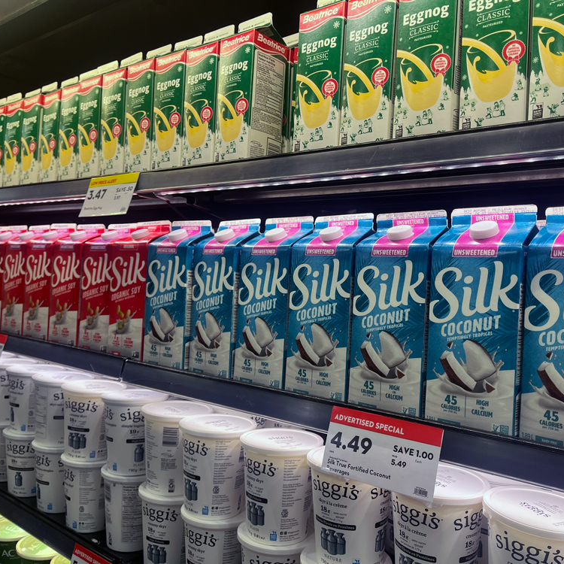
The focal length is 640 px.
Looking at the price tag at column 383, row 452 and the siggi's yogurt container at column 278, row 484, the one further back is the siggi's yogurt container.
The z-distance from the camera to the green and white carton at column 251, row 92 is 36.2in.
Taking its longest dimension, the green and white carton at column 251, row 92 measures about 8.2in.
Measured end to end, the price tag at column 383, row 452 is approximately 4.6in.
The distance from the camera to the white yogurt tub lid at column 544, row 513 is 25.0in.
